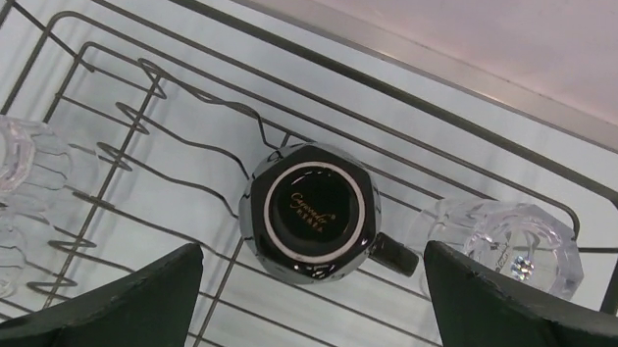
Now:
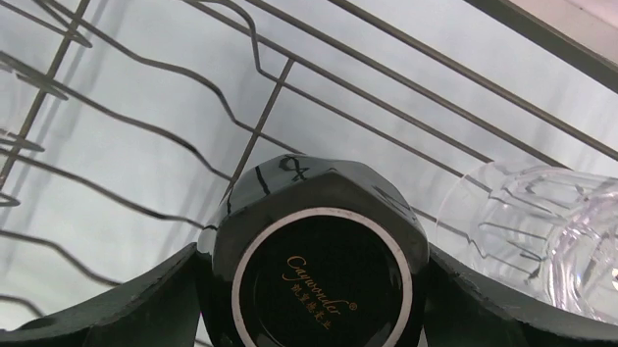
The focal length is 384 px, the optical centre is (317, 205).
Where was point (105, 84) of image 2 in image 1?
[156, 159]
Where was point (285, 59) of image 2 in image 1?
[284, 134]
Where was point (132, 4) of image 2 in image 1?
[174, 103]
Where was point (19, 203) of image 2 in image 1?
[91, 246]
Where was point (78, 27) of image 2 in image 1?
[140, 121]
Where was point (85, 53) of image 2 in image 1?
[143, 138]
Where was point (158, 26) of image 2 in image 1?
[194, 118]
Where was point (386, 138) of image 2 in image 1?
hidden
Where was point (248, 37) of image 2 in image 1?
[257, 122]
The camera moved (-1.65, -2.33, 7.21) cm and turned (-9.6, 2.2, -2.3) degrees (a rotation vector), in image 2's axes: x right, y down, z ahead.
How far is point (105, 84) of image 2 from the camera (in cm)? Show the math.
Match in image 1: (156, 159)
Lens distortion: small
Corrected for the turn = (156, 159) rotated by (9.6, -2.2, 2.3) degrees = (135, 83)
Parallax in x = 135 - 105 = 30 px
Pixels from centre = 135 - 317 = -182 px
Depth = (focal length * move right - pixels from centre * move ahead) / parallax = (384 * (-1.65) - (-182) * 7.21) / 30 = (-633.6 - (-1312.22)) / 30 = 678.62 / 30 = 22.6 cm
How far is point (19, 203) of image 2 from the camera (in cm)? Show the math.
Match in image 1: (91, 246)
Lens distortion: small
Corrected for the turn = (91, 246) rotated by (9.6, -2.2, 2.3) degrees = (71, 172)
Parallax in x = 71 - 19 = 52 px
Pixels from centre = 71 - 317 = -246 px
Depth = (focal length * move right - pixels from centre * move ahead) / parallax = (384 * (-1.65) - (-246) * 7.21) / 52 = (-633.6 - (-1773.66)) / 52 = 1140.06 / 52 = 21.9 cm
